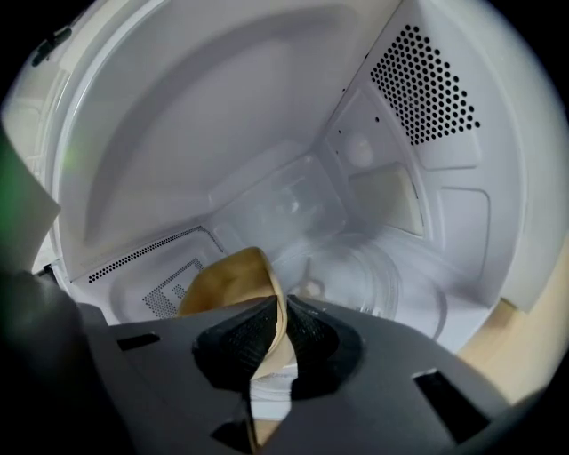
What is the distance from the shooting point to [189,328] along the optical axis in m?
0.054

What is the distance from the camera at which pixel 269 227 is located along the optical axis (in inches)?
14.01

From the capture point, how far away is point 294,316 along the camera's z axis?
0.295 feet

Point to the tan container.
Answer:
(226, 282)

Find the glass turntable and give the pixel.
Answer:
[382,280]
